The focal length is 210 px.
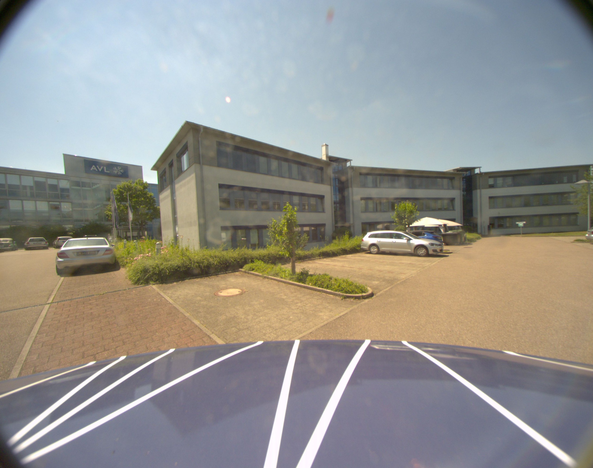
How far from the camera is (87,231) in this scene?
32137mm

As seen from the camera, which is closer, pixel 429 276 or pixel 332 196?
pixel 429 276

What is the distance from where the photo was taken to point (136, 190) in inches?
1287

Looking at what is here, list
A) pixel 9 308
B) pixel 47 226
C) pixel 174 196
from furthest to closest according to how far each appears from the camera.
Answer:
pixel 47 226, pixel 174 196, pixel 9 308

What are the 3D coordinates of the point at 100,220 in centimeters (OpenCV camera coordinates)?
(-3546, -283, 3745)

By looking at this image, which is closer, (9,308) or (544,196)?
(9,308)

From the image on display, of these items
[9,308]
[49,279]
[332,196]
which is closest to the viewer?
[9,308]

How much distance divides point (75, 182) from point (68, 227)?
26.8 ft

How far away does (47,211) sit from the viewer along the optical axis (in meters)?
31.9

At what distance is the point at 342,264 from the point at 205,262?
6.27m

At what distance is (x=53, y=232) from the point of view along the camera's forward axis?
29.5 meters

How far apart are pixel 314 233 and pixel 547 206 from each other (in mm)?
37700

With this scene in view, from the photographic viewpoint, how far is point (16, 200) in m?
29.7

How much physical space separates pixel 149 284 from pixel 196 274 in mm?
1349

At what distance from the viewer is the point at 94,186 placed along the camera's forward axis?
118ft

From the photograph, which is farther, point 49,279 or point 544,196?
point 544,196

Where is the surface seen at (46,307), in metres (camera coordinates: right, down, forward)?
(-5.95, 1.68, 4.94)

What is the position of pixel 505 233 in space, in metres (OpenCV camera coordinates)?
(32.63, -0.46, 32.70)

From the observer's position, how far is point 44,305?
5061 millimetres

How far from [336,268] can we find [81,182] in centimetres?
4638

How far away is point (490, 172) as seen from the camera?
105 feet

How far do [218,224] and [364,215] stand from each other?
18499 mm

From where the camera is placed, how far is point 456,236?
1762 cm
